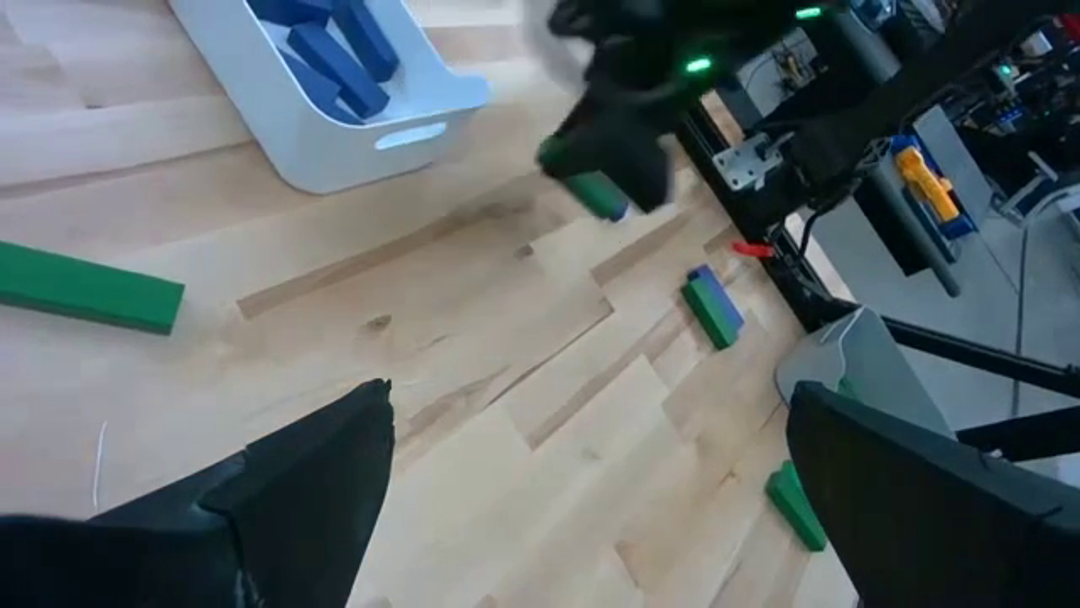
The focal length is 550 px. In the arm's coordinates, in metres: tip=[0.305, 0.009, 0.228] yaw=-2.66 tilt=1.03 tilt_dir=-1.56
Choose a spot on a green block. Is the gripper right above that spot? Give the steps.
Green block: at (54, 284)
Going straight down, the gripper lands at: (287, 532)
Offset right in the picture ~ -0.126 m
Offset up in the picture ~ 0.094 m
Picture right, in the arm's axes = (cos(yaw), sin(yaw)) = (cos(-2.66), sin(-2.66)) = (-0.886, -0.463)
Picture up, in the arm's axes = (-sin(yaw), cos(yaw)) = (0.463, -0.886)
Move = offset right * picture right + offset up * picture up = -0.126 * (-0.886, -0.463) + 0.094 * (0.463, -0.886) = (0.155, -0.025) m
Goal = tip + move = (0.305, 0.009) + (0.155, -0.025) = (0.460, -0.016) m
Length of the move = sqrt(0.155**2 + (-0.025)**2) = 0.157 m
Lined up (within 0.02 m)? 0.157 >= 0.02, so no
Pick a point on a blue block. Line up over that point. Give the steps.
Blue block: at (313, 43)
Going straight down, the gripper lands at: (287, 532)
Offset right in the picture ~ -0.060 m, ignoring height (the point only appears right of the landing spot because of the viewpoint)
Offset up in the picture ~ 0.315 m
Picture right, in the arm's axes = (cos(yaw), sin(yaw)) = (cos(-2.66), sin(-2.66)) = (-0.886, -0.463)
Picture up, in the arm's axes = (-sin(yaw), cos(yaw)) = (0.463, -0.886)
Move = offset right * picture right + offset up * picture up = -0.060 * (-0.886, -0.463) + 0.315 * (0.463, -0.886) = (0.199, -0.251) m
Goal = tip + move = (0.305, 0.009) + (0.199, -0.251) = (0.504, -0.242) m
Length of the move = sqrt(0.199**2 + (-0.251)**2) = 0.320 m
Lined up before moving (within 0.02 m)? 0.320 >= 0.02, so no
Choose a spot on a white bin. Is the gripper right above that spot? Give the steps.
White bin: at (328, 154)
Going straight down, the gripper lands at: (287, 532)
Offset right in the picture ~ -0.034 m, ignoring height (the point only appears right of the landing spot because of the viewpoint)
Offset up in the picture ~ 0.198 m
Picture right, in the arm's axes = (cos(yaw), sin(yaw)) = (cos(-2.66), sin(-2.66)) = (-0.886, -0.463)
Picture up, in the arm's axes = (-sin(yaw), cos(yaw)) = (0.463, -0.886)
Move = offset right * picture right + offset up * picture up = -0.034 * (-0.886, -0.463) + 0.198 * (0.463, -0.886) = (0.122, -0.160) m
Goal = tip + move = (0.305, 0.009) + (0.122, -0.160) = (0.427, -0.151) m
Length of the move = sqrt(0.122**2 + (-0.160)**2) = 0.201 m
Lined up (within 0.02 m)? 0.201 >= 0.02, so no
